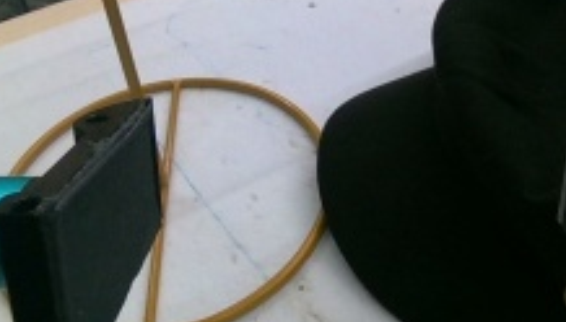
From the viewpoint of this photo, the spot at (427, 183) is 22.2 centimetres away.
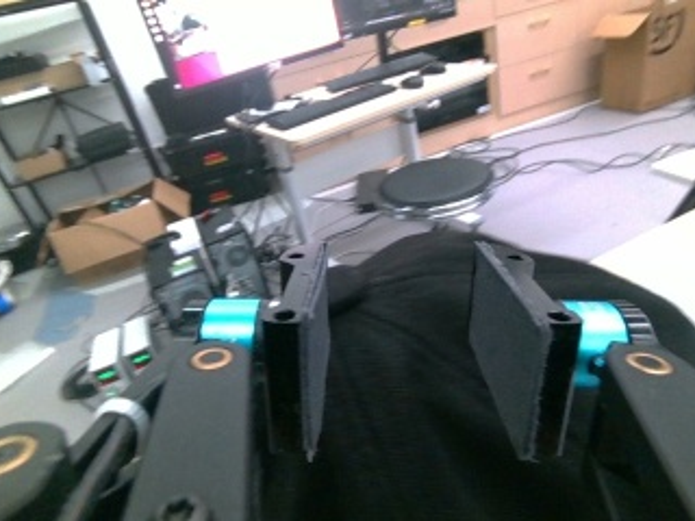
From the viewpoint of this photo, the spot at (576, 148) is 242.5 centimetres away.
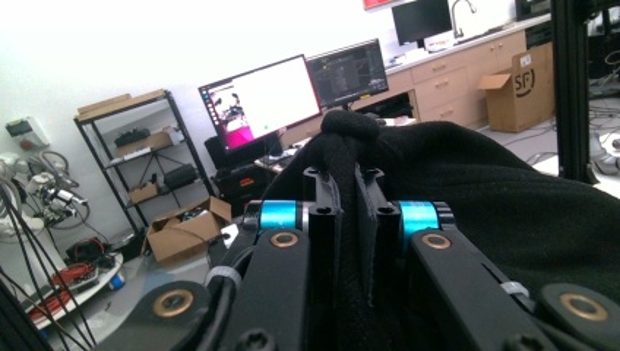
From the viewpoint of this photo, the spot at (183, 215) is 245.9 centimetres away.
